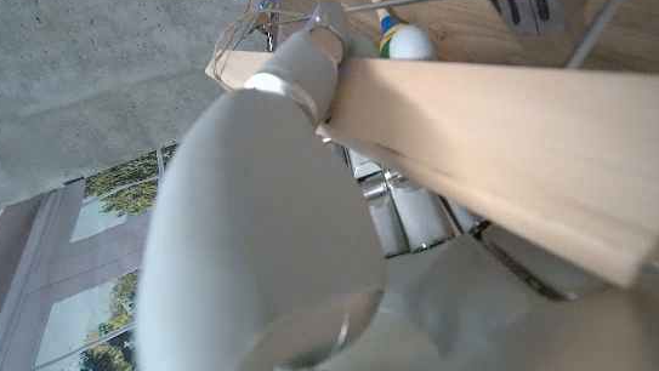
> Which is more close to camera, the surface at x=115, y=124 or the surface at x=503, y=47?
The surface at x=503, y=47 is closest.
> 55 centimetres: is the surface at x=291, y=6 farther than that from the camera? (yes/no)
yes
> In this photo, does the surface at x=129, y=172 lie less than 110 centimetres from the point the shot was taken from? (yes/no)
yes
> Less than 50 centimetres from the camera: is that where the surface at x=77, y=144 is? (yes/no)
no
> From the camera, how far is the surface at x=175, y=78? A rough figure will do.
The depth is 84 centimetres.
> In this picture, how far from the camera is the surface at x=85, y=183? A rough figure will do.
I'd say 80 centimetres.
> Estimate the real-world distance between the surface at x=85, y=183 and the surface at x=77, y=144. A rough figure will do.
Estimated: 12 centimetres.
